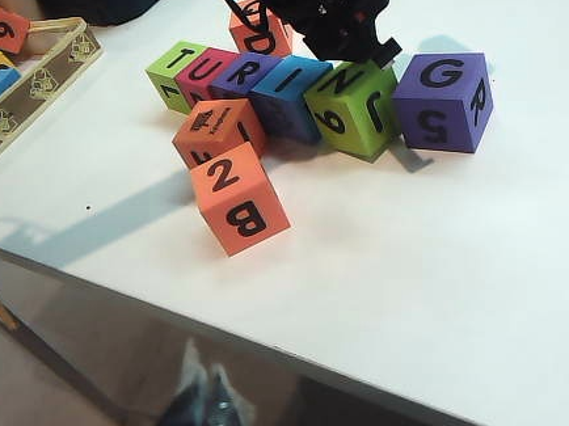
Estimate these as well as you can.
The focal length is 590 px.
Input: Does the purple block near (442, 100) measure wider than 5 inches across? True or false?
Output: False
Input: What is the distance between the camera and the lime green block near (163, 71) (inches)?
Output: 22.7 inches or so.
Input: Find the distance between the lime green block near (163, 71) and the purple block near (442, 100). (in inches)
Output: roughly 11.2 inches
